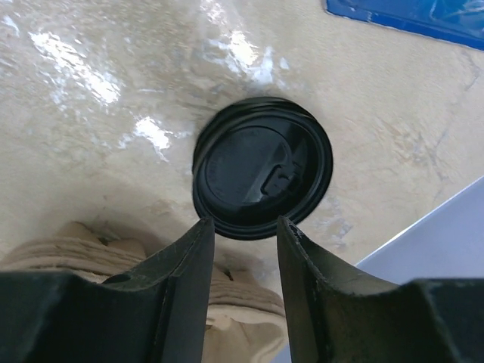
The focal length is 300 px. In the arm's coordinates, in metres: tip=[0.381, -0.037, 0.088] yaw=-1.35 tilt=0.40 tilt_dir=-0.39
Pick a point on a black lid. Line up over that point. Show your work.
Black lid: pixel (262, 156)
Going straight down, the gripper lands at: (228, 175)
Error right in the image ~ 0.023 m
Error up in the image ~ 0.010 m
Image right, in the arm's axes = (cos(yaw), sin(yaw)) = (cos(-1.35), sin(-1.35)) = (0.219, -0.976)
Image up, in the arm's axes = (-sin(yaw), cos(yaw)) = (0.976, 0.219)
Move = error right * image right + error up * image up = 0.023 * (0.219, -0.976) + 0.010 * (0.976, 0.219) = (0.015, -0.020) m
New position = tip + move = (0.381, -0.037) + (0.015, -0.020) = (0.396, -0.057) m
Distance to move = sqrt(0.015**2 + (-0.020)**2) = 0.025 m
Lined up before the move (within 0.02 m)? 0.025 >= 0.02, so no
